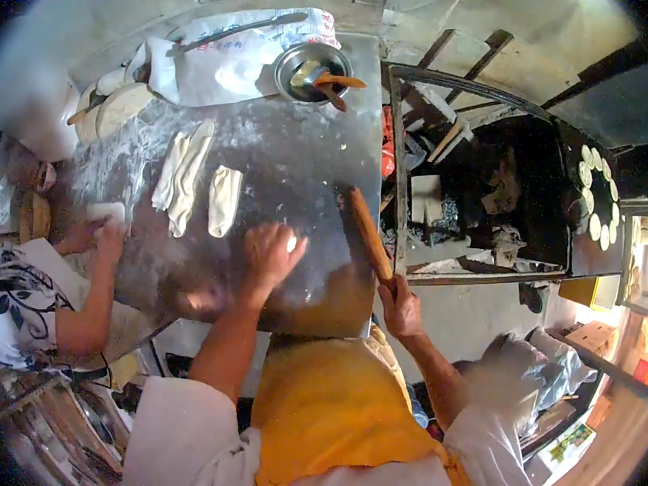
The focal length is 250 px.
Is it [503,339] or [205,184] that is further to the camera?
[503,339]

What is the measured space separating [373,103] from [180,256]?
1.936 feet

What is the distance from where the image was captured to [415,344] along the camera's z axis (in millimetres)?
421

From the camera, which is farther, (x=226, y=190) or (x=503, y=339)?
(x=503, y=339)

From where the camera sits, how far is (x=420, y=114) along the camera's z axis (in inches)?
39.13

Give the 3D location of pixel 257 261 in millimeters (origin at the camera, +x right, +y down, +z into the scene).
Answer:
(-128, 35, 465)

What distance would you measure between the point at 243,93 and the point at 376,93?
0.32m

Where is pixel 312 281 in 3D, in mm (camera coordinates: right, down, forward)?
(-24, 82, 533)

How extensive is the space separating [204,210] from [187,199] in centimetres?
5.2

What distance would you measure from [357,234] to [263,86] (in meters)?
0.42

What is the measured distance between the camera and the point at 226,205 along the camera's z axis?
0.51 m

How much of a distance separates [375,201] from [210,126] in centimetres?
43.0

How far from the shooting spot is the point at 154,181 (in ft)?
1.73

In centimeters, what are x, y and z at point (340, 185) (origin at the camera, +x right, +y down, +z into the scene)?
(3.4, -12.2, 52.3)

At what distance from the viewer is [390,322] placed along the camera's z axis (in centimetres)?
45.0

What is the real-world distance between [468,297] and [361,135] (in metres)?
1.21

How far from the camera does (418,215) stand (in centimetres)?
109.6

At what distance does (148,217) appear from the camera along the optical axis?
0.53 metres

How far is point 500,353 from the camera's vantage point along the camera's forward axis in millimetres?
1152

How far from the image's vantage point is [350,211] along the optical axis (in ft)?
1.70
